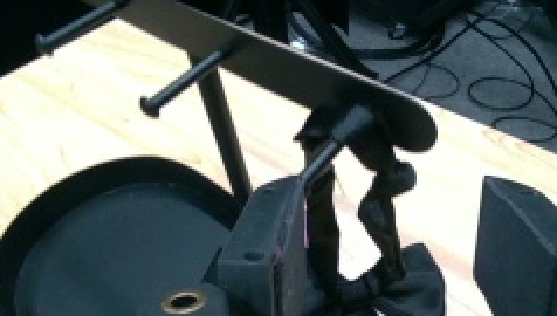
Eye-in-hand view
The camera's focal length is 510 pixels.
(1) Which has the larger distance to the camera, the rack at 207,36 or the spot at pixel 448,279?
a: the rack at 207,36
b: the spot at pixel 448,279
Solution: b
(2) What's the distance to the spot at pixel 464,94 from the camera position?
a: 465.5 cm
b: 263.5 cm
c: 84.5 cm
d: 149.2 cm
Solution: d
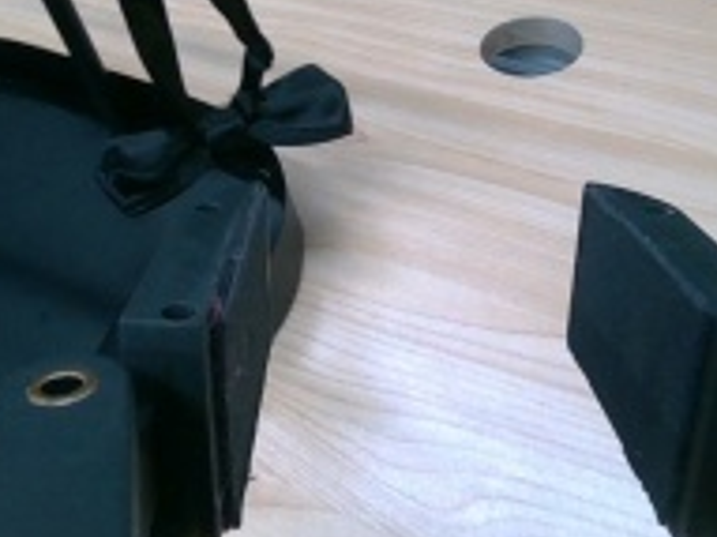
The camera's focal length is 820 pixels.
(3) Which has the larger distance to the camera, the spot at pixel 95,133 or the spot at pixel 441,287?
a: the spot at pixel 95,133
b: the spot at pixel 441,287
Solution: a
(4) What's the distance to the spot at pixel 670,92 from the camera position?
a: 36.3 cm
b: 63.8 cm
c: 20.6 cm
Solution: a
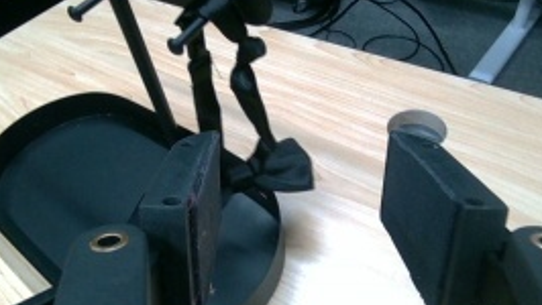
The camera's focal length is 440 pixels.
(5) Which has the larger distance to the camera, the spot at pixel 500,137 or the spot at pixel 469,17?
a: the spot at pixel 500,137
b: the spot at pixel 469,17
Solution: b
(6) What's the distance to the spot at pixel 369,1 from the camera position?
a: 38.8 cm
b: 385.7 cm
c: 179.4 cm
d: 83.5 cm
Solution: c
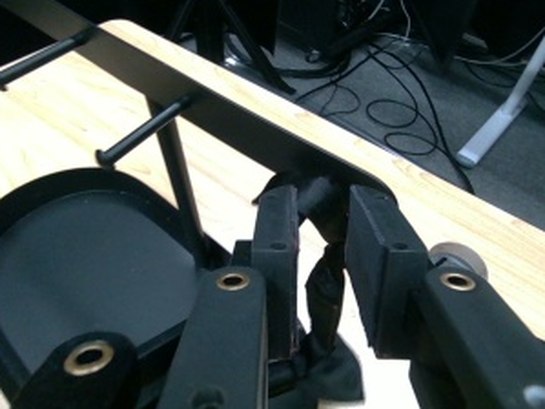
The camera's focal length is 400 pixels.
(7) Which has the larger distance to the camera, the spot at pixel 516,265 or the bar at 205,104?
a: the spot at pixel 516,265
b: the bar at 205,104
Solution: a
(8) What's the distance to the tray at 68,262 from the camera position?
a: 13.5 cm
b: 20.8 cm
c: 49.3 cm
d: 32.1 cm
Solution: d
